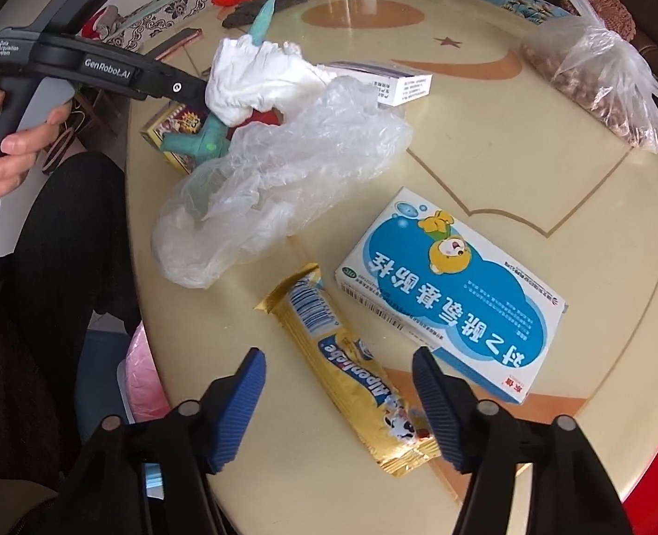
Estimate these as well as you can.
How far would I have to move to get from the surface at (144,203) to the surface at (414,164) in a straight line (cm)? 21.9 centimetres
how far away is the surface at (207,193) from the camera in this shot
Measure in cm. 14.3 centimetres
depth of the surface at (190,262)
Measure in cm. 12.7 centimetres
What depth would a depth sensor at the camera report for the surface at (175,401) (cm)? 14.1 centimetres
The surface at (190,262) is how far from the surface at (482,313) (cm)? 13.8 centimetres
